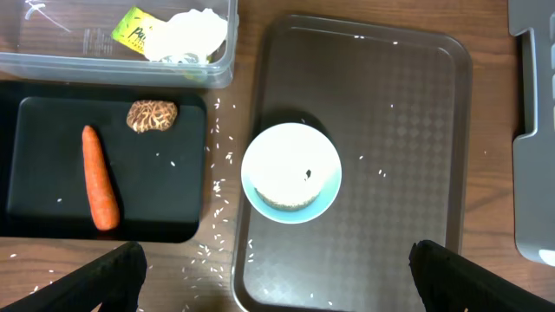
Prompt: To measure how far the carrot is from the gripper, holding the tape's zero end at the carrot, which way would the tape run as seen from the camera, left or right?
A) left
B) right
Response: B)

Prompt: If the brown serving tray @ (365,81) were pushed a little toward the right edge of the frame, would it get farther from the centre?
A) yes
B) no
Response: A)

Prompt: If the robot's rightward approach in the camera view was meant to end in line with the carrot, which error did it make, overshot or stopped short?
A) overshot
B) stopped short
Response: A)

